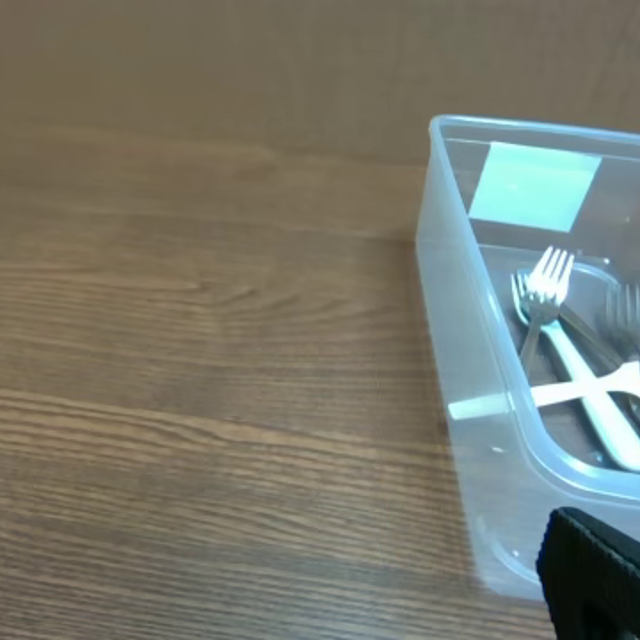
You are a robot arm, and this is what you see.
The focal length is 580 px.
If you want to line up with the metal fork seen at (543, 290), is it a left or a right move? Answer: Confirmed: right.
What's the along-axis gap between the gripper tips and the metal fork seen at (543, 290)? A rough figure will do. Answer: 32 cm along the approach axis.
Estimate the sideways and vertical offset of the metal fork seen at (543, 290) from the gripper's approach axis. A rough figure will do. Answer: Shift 21 cm to the right and 9 cm down.
